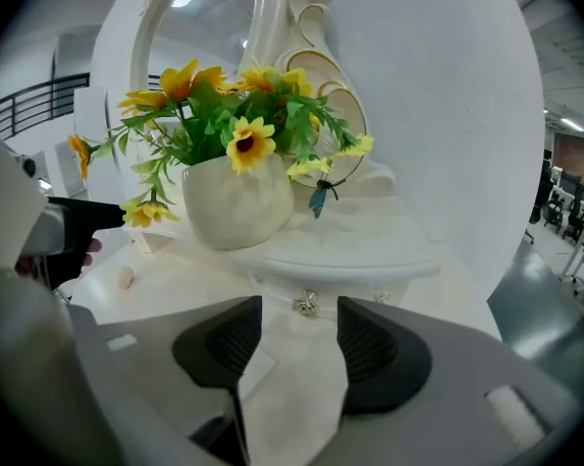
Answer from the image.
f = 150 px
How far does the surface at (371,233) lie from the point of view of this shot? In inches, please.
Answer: approx. 4.7 in
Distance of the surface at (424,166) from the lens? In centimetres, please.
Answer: approx. 15.4 cm
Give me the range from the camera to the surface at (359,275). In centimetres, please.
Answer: approx. 9.1 cm
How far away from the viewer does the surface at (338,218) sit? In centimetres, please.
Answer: approx. 15.1 cm
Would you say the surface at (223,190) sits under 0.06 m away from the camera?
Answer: no
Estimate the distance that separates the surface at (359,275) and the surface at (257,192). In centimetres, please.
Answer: approx. 9.6 cm
